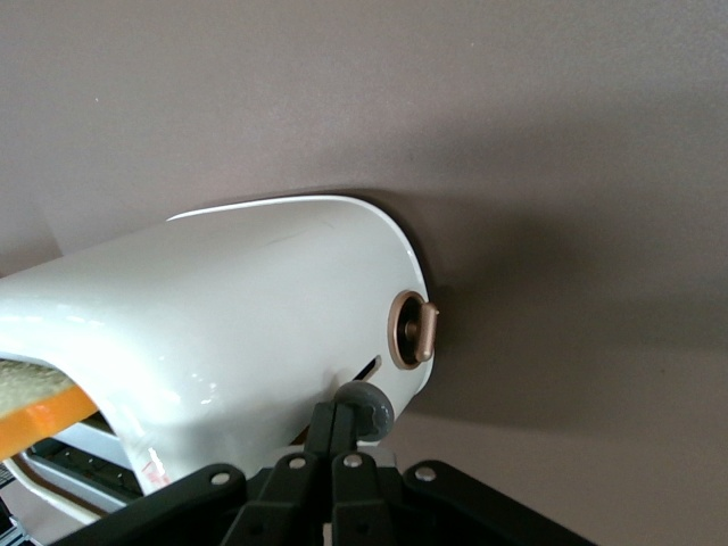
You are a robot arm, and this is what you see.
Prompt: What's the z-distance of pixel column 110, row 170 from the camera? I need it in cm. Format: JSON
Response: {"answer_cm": 36.5}

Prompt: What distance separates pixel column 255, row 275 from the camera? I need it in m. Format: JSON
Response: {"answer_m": 0.164}

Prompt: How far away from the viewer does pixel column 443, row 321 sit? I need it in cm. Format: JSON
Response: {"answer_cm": 25.7}

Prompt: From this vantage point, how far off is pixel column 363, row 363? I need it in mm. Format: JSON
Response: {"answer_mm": 187}

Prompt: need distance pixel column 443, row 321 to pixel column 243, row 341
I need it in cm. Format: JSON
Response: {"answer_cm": 14.1}

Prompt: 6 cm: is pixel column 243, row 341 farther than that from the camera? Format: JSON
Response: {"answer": true}

